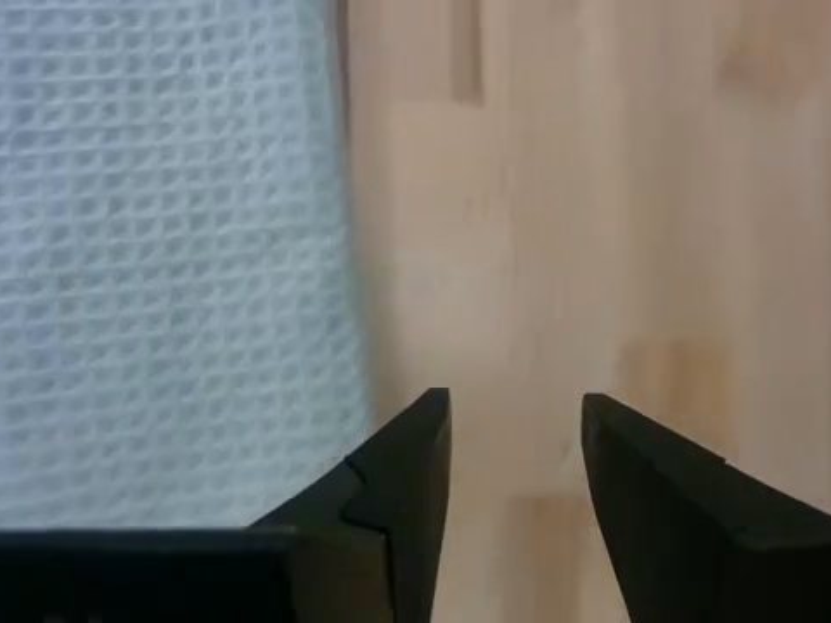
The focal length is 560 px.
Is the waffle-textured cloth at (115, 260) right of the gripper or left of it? Looks like left.
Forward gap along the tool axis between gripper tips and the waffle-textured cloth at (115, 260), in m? The waffle-textured cloth at (115, 260) is 0.056 m ahead.
